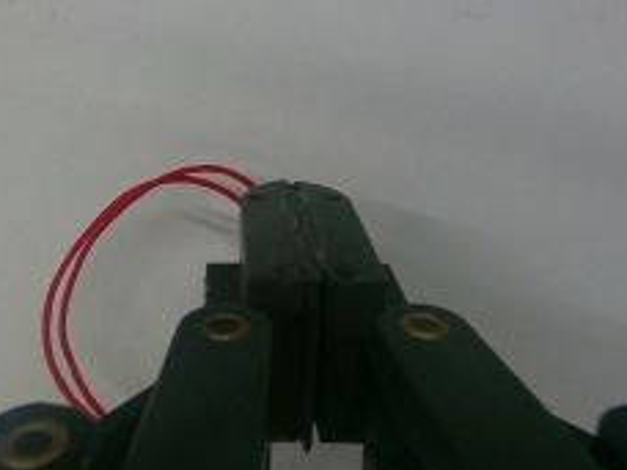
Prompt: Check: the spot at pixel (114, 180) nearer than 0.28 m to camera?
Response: Yes

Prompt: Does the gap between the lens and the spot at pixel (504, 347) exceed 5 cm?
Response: Yes

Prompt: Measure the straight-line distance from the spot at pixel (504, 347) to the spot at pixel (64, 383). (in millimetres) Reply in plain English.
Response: The direct distance between the spot at pixel (504, 347) and the spot at pixel (64, 383) works out to 89 mm.

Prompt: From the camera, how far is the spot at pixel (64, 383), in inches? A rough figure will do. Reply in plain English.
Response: The distance from the camera to the spot at pixel (64, 383) is 5 in.

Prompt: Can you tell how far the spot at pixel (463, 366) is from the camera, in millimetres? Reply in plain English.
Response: From the lens, the spot at pixel (463, 366) is about 66 mm away.

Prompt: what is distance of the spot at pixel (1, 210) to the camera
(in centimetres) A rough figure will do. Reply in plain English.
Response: In this image, the depth of the spot at pixel (1, 210) is roughly 14 cm.

